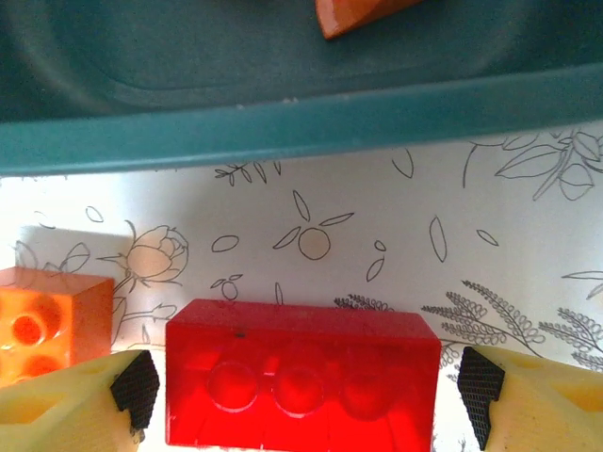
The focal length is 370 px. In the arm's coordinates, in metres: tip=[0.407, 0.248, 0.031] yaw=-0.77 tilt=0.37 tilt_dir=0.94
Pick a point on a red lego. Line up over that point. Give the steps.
Red lego: pixel (273, 377)
Where the gripper would land: (308, 365)
Offset right in the image ~ -0.008 m
Offset up in the image ~ 0.001 m
Image right, in the arm's axes = (cos(yaw), sin(yaw)) = (cos(-0.77), sin(-0.77)) = (0.718, -0.696)
Image up, in the arm's axes = (-sin(yaw), cos(yaw)) = (0.696, 0.718)
Move = offset right * image right + offset up * image up = -0.008 * (0.718, -0.696) + 0.001 * (0.696, 0.718) = (-0.005, 0.006) m
Target = tip + move = (0.407, 0.248) + (-0.005, 0.006) = (0.402, 0.254) m
Distance to move = sqrt((-0.005)**2 + 0.006**2) = 0.008 m
Lined up to begin with (within 0.02 m)? 0.008 < 0.02, so yes
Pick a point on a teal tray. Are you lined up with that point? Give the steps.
Teal tray: pixel (116, 85)
Where the gripper would land: (308, 365)
Offset right in the image ~ -0.052 m
Offset up in the image ~ 0.075 m
Image right, in the arm's axes = (cos(yaw), sin(yaw)) = (cos(-0.77), sin(-0.77)) = (0.718, -0.696)
Image up, in the arm's axes = (-sin(yaw), cos(yaw)) = (0.696, 0.718)
Move = offset right * image right + offset up * image up = -0.052 * (0.718, -0.696) + 0.075 * (0.696, 0.718) = (0.015, 0.090) m
Target = tip + move = (0.407, 0.248) + (0.015, 0.090) = (0.422, 0.338) m
Distance to move = sqrt(0.015**2 + 0.090**2) = 0.091 m
Lined up (within 0.02 m)? 0.091 >= 0.02, so no
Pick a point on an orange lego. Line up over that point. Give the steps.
Orange lego: pixel (55, 314)
Where the gripper would land: (308, 365)
Offset right in the image ~ -0.062 m
Offset up in the image ~ 0.015 m
Image right, in the arm's axes = (cos(yaw), sin(yaw)) = (cos(-0.77), sin(-0.77)) = (0.718, -0.696)
Image up, in the arm's axes = (-sin(yaw), cos(yaw)) = (0.696, 0.718)
Move = offset right * image right + offset up * image up = -0.062 * (0.718, -0.696) + 0.015 * (0.696, 0.718) = (-0.034, 0.054) m
Target = tip + move = (0.407, 0.248) + (-0.034, 0.054) = (0.373, 0.302) m
Distance to move = sqrt((-0.034)**2 + 0.054**2) = 0.064 m
Lined up to begin with (within 0.02 m)? 0.064 >= 0.02, so no
